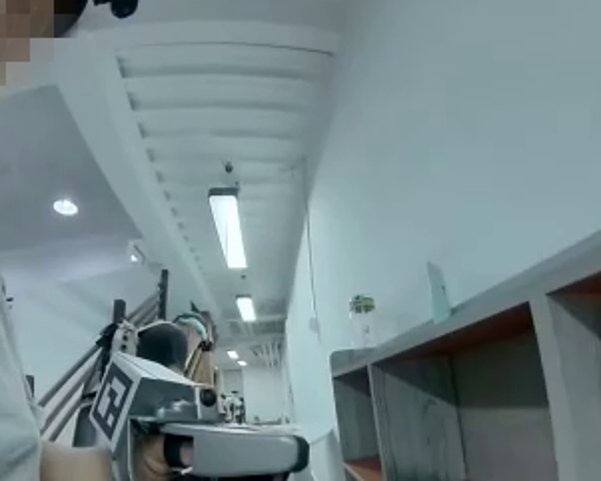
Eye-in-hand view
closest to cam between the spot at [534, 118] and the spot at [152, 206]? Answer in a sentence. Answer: I'd say the spot at [534, 118].
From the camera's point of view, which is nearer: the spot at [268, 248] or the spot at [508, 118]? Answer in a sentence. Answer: It's the spot at [508, 118].
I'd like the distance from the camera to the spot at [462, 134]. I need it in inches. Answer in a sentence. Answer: The spot at [462, 134] sits about 15.2 inches away.
